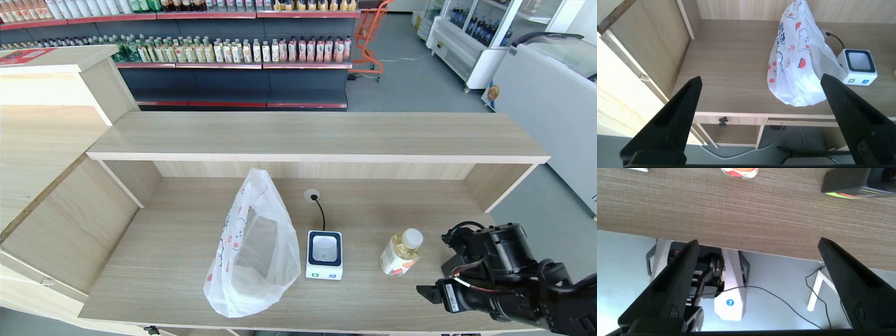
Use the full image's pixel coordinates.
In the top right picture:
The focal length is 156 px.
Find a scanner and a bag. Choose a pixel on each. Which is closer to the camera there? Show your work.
Scanner: at (858, 65), depth: about 50.5 cm
Bag: at (798, 61), depth: about 42.7 cm
Comparison: 42.7 < 50.5
Closer: bag
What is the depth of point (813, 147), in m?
1.090
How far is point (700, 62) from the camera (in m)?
0.580
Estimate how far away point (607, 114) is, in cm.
67.5
